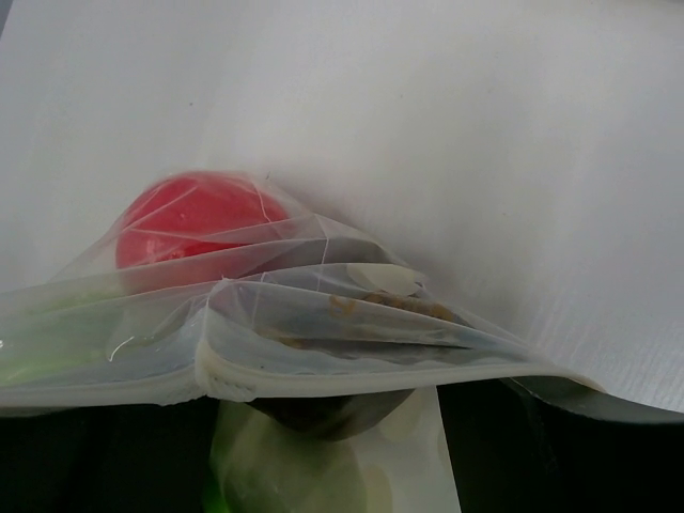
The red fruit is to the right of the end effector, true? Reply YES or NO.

NO

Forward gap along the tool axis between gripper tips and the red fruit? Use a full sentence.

Measured along the approach axis, the fingertips are short of the red fruit by 5.5 centimetres.

